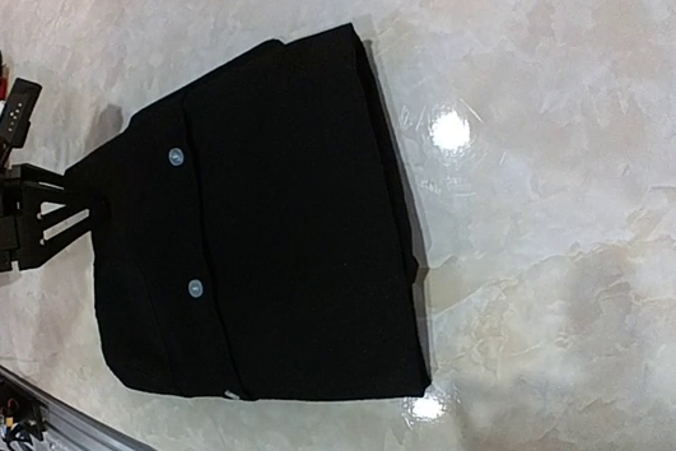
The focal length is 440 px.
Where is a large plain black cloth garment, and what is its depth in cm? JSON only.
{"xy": [257, 266], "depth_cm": 26.6}
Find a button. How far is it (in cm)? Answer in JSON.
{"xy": [195, 288], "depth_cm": 28.2}
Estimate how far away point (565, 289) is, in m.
0.204
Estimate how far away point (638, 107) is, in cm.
16.8
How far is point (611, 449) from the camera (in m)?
0.196
